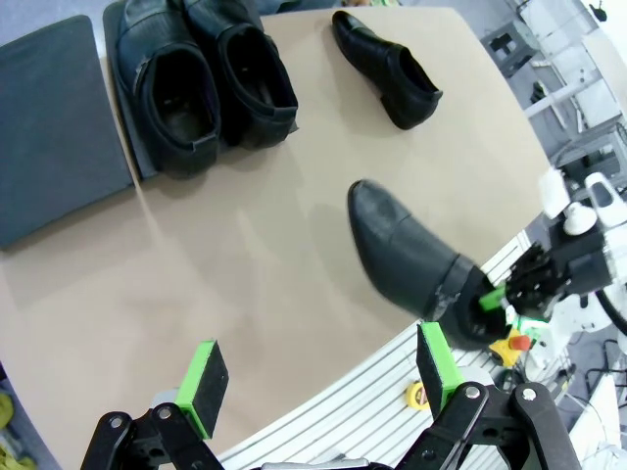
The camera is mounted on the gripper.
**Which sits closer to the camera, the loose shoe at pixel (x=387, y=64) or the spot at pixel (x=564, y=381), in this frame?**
the loose shoe at pixel (x=387, y=64)

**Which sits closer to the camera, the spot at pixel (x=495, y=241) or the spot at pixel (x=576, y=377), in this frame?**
the spot at pixel (x=495, y=241)

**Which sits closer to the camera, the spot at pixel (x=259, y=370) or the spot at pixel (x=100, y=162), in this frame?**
the spot at pixel (x=100, y=162)

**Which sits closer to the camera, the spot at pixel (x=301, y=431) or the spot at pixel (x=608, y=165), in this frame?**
the spot at pixel (x=301, y=431)

